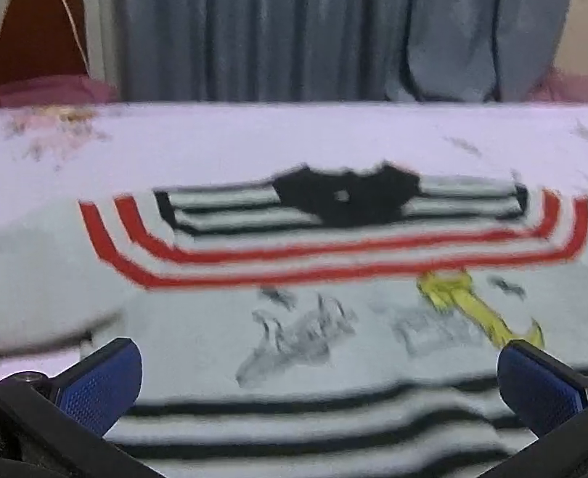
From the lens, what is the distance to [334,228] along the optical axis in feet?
1.74

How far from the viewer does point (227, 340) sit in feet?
1.32

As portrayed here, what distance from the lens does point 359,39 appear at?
5.734ft

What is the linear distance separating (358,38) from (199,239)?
1.44 metres

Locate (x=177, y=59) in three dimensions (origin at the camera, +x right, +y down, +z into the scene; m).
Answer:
(-0.391, -0.586, 1.700)

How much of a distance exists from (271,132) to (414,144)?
19.1 centimetres

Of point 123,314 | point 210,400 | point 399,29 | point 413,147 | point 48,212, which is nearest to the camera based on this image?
point 210,400

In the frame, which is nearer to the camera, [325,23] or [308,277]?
[308,277]

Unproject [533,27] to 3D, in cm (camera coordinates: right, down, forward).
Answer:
(83.1, -73.3, 165.9)

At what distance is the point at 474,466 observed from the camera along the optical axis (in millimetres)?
294

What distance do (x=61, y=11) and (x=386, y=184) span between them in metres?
1.49

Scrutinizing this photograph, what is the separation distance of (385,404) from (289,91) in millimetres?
1579

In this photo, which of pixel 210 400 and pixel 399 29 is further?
pixel 399 29

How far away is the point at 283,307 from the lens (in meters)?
0.43

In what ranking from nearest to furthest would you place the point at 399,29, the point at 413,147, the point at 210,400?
the point at 210,400 < the point at 413,147 < the point at 399,29

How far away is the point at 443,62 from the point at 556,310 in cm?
148.5

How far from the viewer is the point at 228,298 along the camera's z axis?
0.44 metres

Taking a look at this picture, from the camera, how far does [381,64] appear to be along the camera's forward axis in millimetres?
1751

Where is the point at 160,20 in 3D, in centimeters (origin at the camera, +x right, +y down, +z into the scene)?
(-44.1, -70.3, 163.0)

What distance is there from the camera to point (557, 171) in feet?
2.12

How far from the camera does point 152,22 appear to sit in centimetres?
163.0

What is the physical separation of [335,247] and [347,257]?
0.065 feet

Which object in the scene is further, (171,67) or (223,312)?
(171,67)
